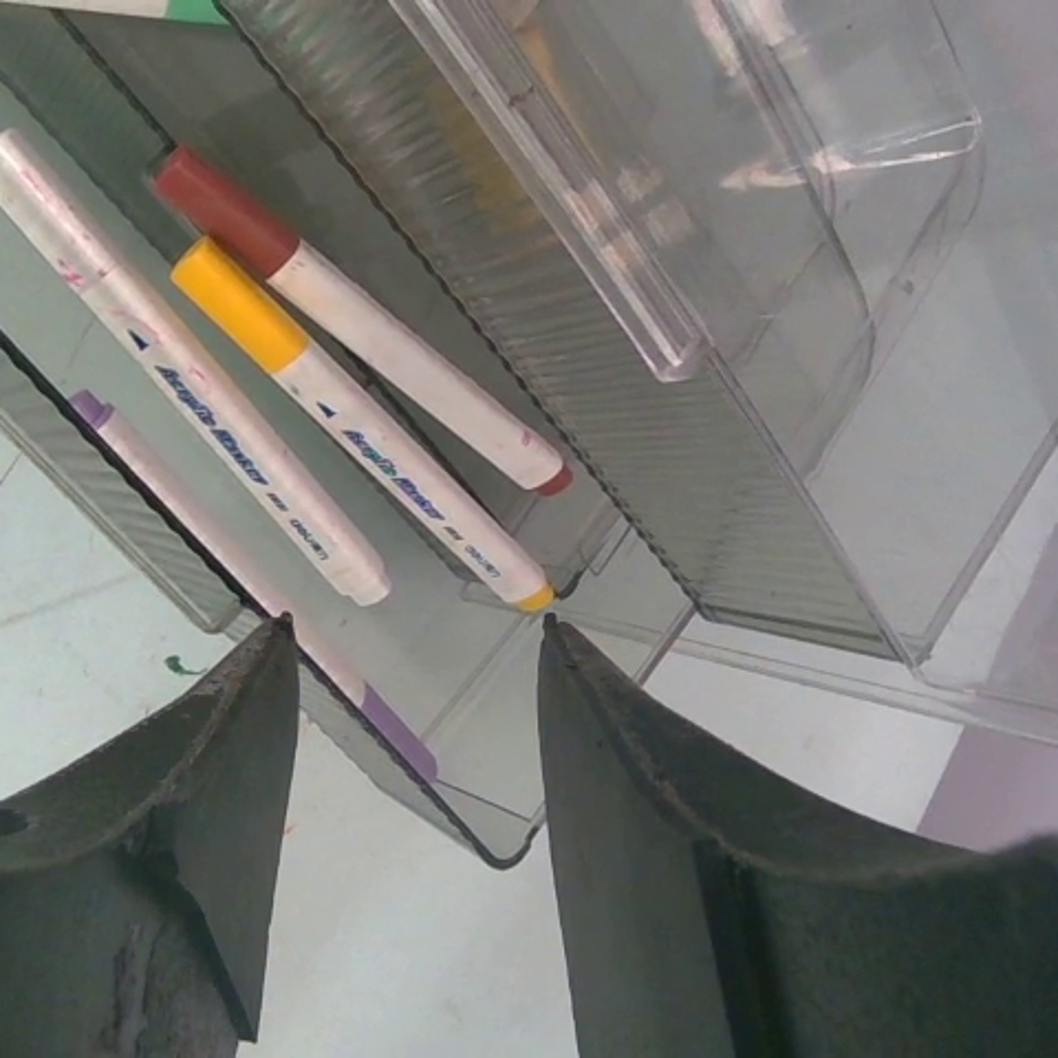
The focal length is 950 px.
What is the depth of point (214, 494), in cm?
26.9
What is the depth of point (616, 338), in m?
0.156
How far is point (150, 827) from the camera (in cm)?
7.1
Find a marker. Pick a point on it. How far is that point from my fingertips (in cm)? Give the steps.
Where the fingertips would meet: at (416, 637), depth ~ 14.9 cm
Marker: at (201, 192), depth ~ 19.3 cm
Ahead = object depth - fingertip depth = 19.3 - 14.9 = 4.4 cm
Right of the fingertips ~ -4.4 cm
Down from the fingertips ~ -8.5 cm
Distance = sqrt(ahead**2 + right**2 + down**2) = sqrt(4.4**2 + (-4.4)**2 + (-8.5)**2) = 10.5 cm
